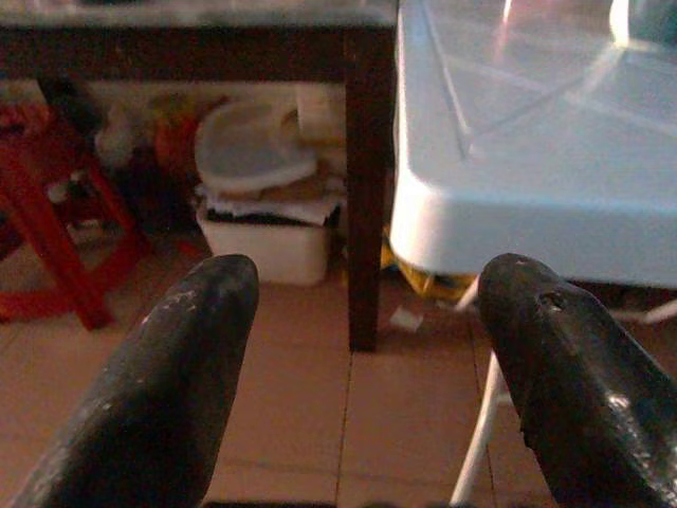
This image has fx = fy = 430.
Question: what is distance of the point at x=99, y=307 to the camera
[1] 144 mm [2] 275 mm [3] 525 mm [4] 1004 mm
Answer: 4

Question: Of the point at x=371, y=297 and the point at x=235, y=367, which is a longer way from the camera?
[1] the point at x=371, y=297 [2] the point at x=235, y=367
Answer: 1

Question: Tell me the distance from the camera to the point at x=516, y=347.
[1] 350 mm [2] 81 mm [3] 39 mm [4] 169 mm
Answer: 2

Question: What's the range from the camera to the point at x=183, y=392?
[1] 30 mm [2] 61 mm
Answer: 2

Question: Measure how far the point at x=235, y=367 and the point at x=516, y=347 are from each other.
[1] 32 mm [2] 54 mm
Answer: 2

